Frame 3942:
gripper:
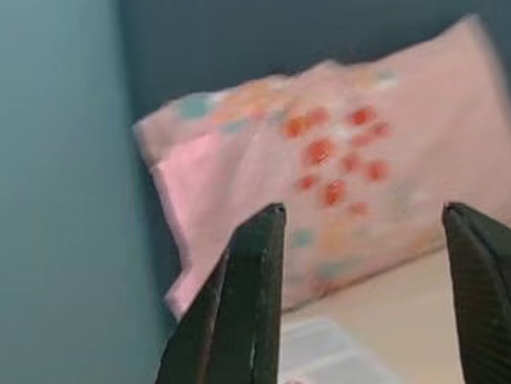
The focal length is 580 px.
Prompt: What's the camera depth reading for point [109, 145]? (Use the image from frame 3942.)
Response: 95.6cm

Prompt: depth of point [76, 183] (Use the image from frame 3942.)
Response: 95.7cm

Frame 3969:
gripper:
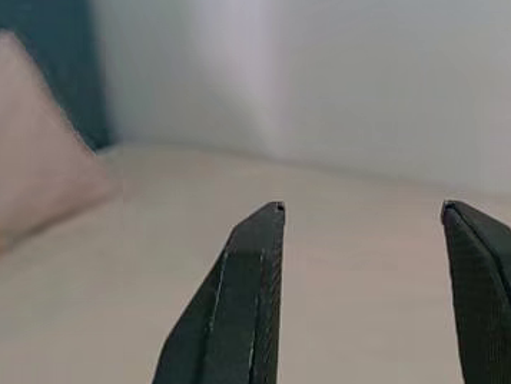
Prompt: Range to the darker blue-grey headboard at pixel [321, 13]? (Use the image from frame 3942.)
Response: 92.8cm

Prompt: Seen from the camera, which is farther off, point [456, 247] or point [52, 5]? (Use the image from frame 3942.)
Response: Point [52, 5]

